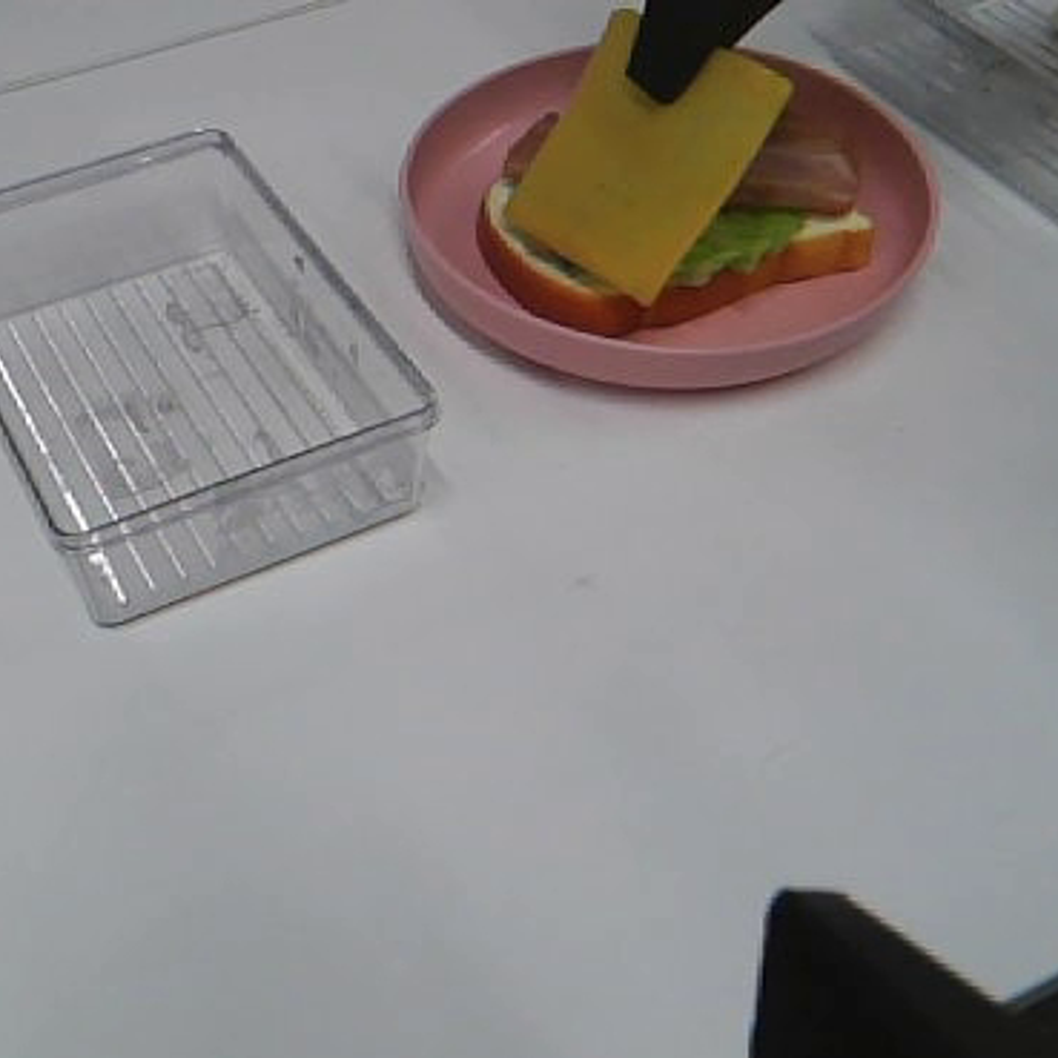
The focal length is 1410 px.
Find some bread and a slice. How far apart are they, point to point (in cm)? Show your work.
Bread: pixel (554, 288), depth ≈ 54.1 cm
Slice: pixel (629, 179), depth ≈ 52.2 cm
Gap across the image ≈ 4.3 cm
Depth gap = 54.1 - 52.2 = 1.9 cm
Total distance = √(gap across the image² + depth gap²) = √(4.3² + 1.9²) = 4.7 cm
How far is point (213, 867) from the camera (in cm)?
40.7
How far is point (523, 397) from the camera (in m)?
0.533
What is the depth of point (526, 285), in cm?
55.2
